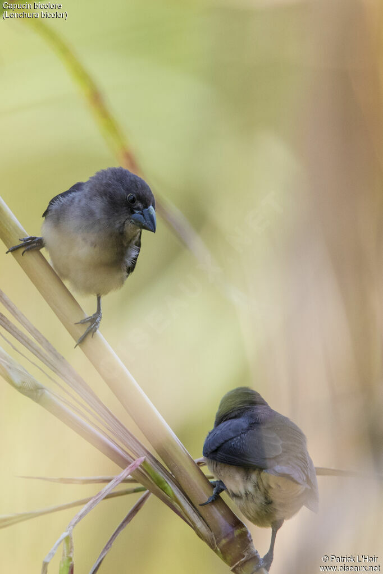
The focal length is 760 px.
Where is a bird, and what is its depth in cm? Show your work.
Location: (96, 232)
Endpoints: (77, 344), (125, 170)
Apparent size = √((125 − 77)² + (344 − 170)²) = 180 px
Physical size ≈ 6.2 cm
Depth = focal length × physical size ÷ apparent size = 760 × 6.2 ÷ 180 = 26.2 cm
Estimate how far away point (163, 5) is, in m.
0.272
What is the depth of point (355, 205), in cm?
25.8
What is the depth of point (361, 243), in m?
0.255
